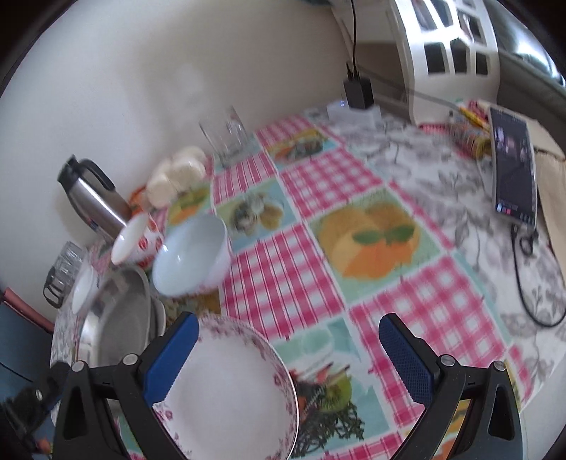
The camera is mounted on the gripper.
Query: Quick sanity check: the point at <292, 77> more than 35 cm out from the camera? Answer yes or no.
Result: Yes
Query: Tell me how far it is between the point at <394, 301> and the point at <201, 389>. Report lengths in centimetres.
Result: 21.3 cm
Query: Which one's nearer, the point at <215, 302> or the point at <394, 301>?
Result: The point at <394, 301>
